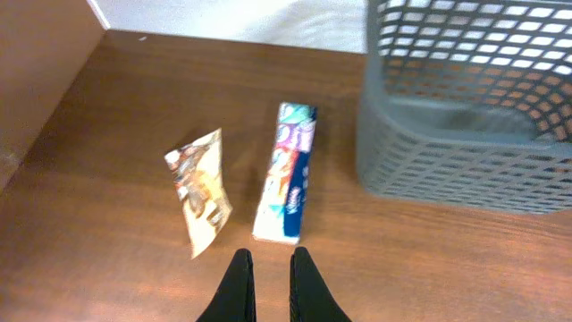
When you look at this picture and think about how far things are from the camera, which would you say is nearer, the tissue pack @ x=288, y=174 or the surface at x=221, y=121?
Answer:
I'd say the tissue pack @ x=288, y=174.
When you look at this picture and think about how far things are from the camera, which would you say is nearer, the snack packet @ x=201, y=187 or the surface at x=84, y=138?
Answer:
I'd say the snack packet @ x=201, y=187.
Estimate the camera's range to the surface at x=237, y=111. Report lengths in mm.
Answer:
Roughly 638 millimeters from the viewpoint.
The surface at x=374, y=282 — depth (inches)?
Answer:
18.8 inches or so.
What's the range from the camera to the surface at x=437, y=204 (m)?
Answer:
Depth: 0.538 meters.
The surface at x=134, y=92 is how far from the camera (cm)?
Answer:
Roughly 66.3 centimeters from the viewpoint.
